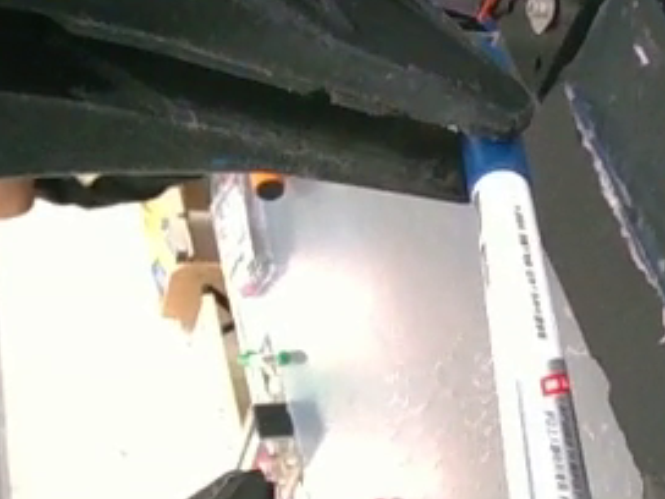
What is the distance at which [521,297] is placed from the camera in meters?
0.16

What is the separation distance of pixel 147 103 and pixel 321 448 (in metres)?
0.63

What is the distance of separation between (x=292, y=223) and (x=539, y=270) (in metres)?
0.69

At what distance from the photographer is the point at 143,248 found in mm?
2830

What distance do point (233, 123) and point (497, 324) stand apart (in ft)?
0.18

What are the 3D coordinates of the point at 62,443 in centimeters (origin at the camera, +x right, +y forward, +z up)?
(-58.3, 241.5, -43.3)

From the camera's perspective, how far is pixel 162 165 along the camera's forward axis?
0.592 ft

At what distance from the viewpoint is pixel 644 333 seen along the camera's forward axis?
40.2 centimetres

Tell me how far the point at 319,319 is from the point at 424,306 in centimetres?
19.4

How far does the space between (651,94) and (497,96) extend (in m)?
0.25

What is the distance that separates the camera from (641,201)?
1.341 feet

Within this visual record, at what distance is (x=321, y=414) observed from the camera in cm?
78.2

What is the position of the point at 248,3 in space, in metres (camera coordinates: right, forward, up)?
(-0.011, 0.162, 0.035)

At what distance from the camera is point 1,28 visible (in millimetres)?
166

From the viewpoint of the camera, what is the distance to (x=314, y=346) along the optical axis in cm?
79.7

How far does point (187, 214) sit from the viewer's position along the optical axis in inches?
104.98

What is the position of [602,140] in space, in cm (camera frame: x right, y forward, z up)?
(11.3, 43.7, 4.5)

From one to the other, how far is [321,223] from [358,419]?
0.15 meters
